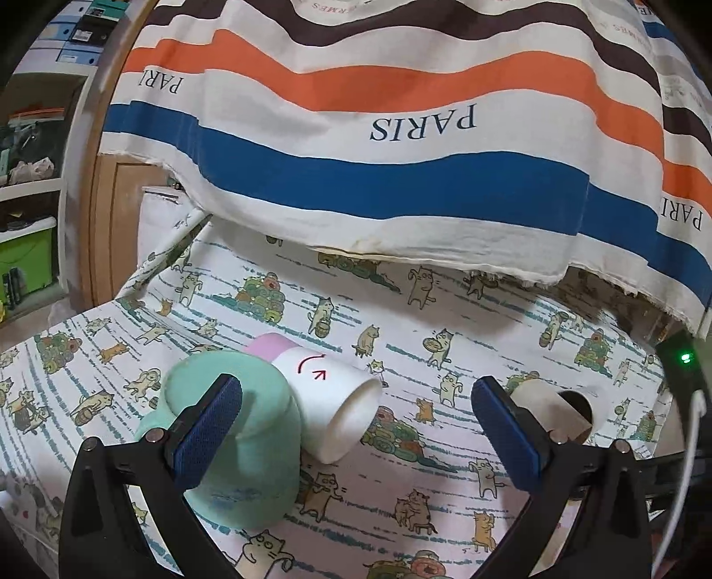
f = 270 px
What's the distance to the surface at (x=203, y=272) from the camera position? Roughly 0.360 metres.
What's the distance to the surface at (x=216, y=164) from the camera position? Roughly 0.260 metres.
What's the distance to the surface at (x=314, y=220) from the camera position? Roughly 0.266 metres.
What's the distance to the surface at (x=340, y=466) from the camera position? Roughly 0.190 metres.
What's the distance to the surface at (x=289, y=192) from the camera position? Roughly 0.271 metres.
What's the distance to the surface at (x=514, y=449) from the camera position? Roughly 0.069 metres.
